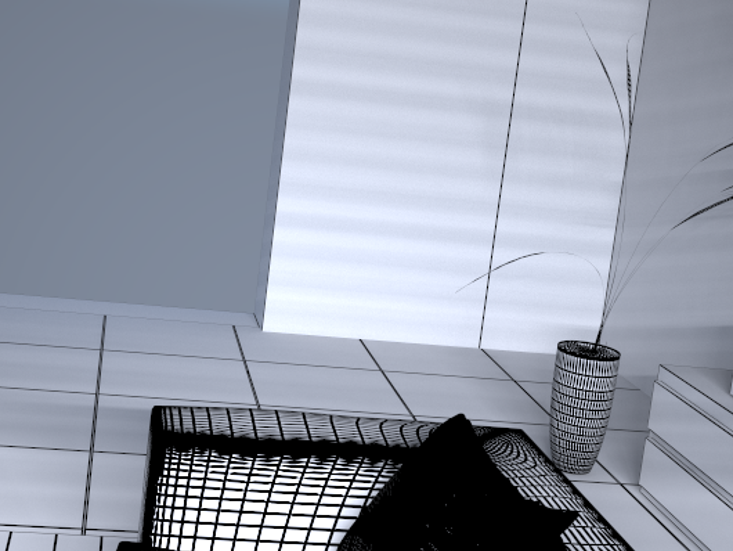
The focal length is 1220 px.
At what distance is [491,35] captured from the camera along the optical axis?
568cm

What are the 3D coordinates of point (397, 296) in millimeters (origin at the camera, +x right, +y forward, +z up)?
(147, 5860, -99)

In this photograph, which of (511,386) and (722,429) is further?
(511,386)

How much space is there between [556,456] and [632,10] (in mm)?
2444

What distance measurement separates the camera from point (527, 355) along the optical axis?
19.6 ft

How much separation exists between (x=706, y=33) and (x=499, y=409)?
5.98 ft

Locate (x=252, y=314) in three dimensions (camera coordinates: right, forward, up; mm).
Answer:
(-569, 6083, -193)

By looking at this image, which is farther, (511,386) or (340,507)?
(511,386)

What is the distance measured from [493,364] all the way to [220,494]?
10.6 ft

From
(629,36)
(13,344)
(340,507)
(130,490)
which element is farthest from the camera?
(629,36)

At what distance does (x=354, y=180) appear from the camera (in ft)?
18.7

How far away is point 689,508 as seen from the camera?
12.7 ft

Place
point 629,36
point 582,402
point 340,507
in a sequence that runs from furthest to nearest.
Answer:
point 629,36 → point 582,402 → point 340,507

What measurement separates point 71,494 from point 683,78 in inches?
128

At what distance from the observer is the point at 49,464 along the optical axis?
150 inches

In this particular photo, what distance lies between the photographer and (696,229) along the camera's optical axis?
5182 mm

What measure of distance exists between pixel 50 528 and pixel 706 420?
1.96 m

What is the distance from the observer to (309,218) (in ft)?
18.7

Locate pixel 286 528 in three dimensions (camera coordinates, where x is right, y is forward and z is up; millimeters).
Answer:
(-171, 2656, -537)

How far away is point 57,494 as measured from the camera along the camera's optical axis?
11.7ft

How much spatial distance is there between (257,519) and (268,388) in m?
2.26

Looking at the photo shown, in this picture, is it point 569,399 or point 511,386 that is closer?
point 569,399

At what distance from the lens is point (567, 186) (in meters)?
5.90
